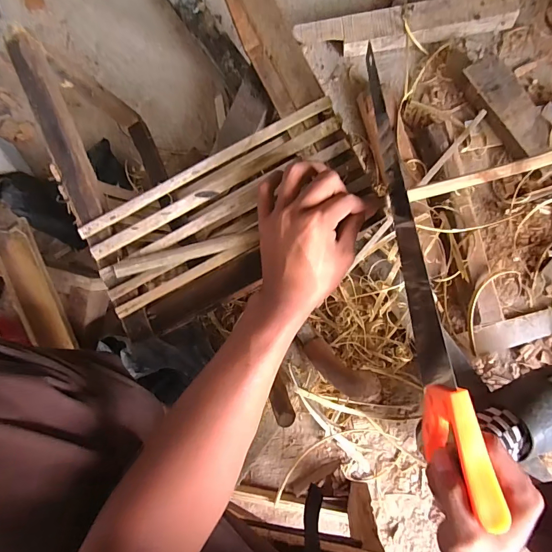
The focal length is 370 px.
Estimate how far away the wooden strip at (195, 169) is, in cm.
38.8
